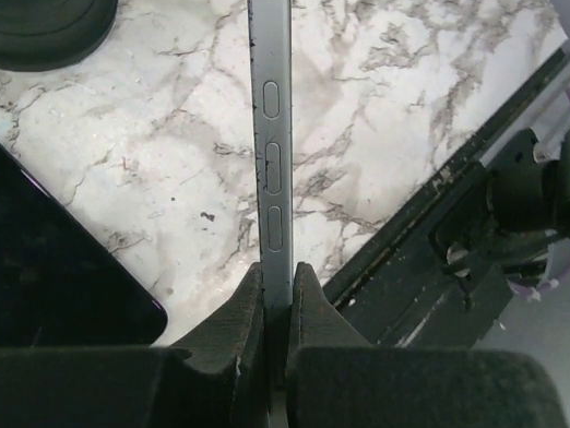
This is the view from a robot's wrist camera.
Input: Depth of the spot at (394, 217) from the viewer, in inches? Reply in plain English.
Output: Looking through the camera, the spot at (394, 217) is about 14.1 inches away.
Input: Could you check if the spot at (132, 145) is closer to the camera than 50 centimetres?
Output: Yes
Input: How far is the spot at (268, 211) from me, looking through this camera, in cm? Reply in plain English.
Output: From the viewpoint of this photo, the spot at (268, 211) is 9.3 centimetres away.
